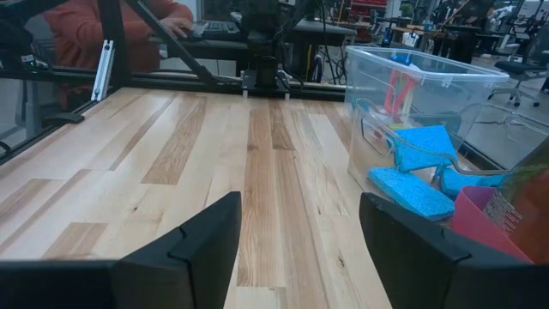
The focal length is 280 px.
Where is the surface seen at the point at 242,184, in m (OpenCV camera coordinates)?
(-0.039, 0.035, 0.339)

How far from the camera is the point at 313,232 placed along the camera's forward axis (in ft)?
0.953

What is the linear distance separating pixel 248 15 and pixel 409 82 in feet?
1.274

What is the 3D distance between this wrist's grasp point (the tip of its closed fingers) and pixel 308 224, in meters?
0.199

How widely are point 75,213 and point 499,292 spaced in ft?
1.084

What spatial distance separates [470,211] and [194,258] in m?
0.275

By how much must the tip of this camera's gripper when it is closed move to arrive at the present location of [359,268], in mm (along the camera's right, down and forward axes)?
(71, 88, 153)

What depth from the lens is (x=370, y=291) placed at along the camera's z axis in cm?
24.4

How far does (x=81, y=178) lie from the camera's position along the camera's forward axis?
315mm

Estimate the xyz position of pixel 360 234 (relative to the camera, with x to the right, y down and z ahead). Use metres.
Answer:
(0.092, 0.084, 0.296)

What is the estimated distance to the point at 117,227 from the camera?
0.873 feet

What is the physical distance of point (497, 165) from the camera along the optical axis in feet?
1.477

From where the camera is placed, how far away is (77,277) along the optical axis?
35mm

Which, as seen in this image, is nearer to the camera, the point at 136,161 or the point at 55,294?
the point at 55,294

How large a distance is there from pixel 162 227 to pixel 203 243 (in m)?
0.236

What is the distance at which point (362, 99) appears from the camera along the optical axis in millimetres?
552

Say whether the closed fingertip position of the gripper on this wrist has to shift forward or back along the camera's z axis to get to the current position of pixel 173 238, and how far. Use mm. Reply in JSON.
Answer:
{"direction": "back", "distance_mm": 41}

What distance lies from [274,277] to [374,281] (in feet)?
0.300

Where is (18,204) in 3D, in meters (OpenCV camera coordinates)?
(-0.256, 0.049, 0.276)

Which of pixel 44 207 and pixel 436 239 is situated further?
pixel 44 207

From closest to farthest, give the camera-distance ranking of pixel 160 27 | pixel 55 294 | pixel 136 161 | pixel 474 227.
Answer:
1. pixel 55 294
2. pixel 474 227
3. pixel 136 161
4. pixel 160 27

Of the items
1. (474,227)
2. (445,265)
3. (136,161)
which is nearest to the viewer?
(445,265)

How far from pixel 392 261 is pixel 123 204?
28.7cm

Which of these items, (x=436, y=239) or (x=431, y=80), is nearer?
(x=436, y=239)

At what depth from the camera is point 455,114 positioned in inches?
18.05

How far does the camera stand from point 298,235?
28.5 centimetres

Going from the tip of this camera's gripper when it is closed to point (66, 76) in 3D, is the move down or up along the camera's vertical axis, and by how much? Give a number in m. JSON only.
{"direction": "up", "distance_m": 0.200}
